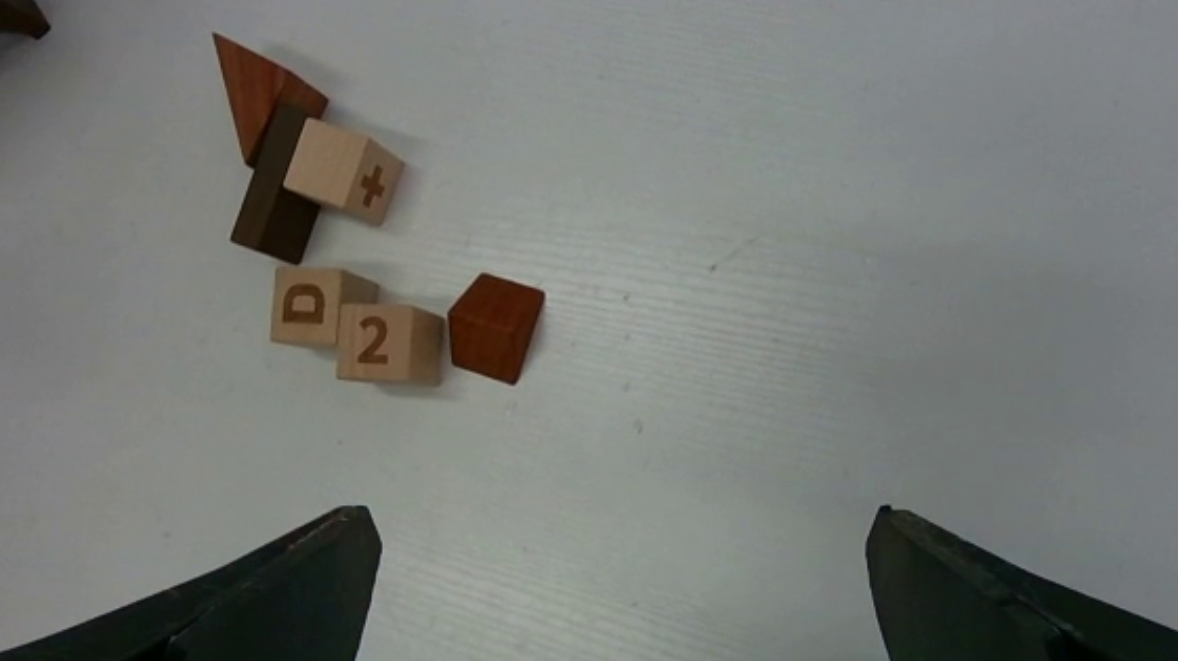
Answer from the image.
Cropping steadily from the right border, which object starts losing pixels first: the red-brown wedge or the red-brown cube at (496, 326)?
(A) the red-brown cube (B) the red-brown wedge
(A)
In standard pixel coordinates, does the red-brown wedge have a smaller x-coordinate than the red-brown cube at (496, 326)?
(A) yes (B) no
(A)
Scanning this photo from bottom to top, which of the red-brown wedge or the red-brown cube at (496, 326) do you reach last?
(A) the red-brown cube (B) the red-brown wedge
(B)
